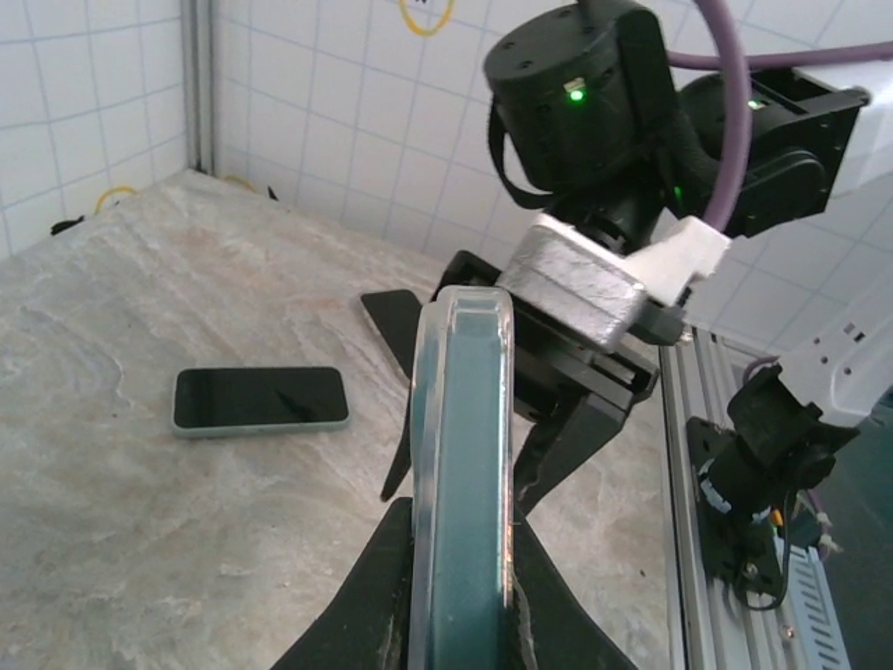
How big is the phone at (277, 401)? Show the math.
Actual span ≈ 14.6 cm
Edges: (173, 403), (346, 400)
Span in the image = √((346 − 173)² + (403 − 400)²) = 173 px
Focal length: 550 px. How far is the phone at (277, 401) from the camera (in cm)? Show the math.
Distance = focal length × actual span ÷ span in the image = 550 × 14.6 ÷ 173 = 46.4 cm
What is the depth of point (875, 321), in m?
0.394
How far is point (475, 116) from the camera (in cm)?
71.3
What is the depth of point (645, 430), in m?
0.598
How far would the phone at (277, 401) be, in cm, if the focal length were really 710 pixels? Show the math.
Distance = focal length × actual span ÷ span in the image = 710 × 14.6 ÷ 173 = 59.9 cm
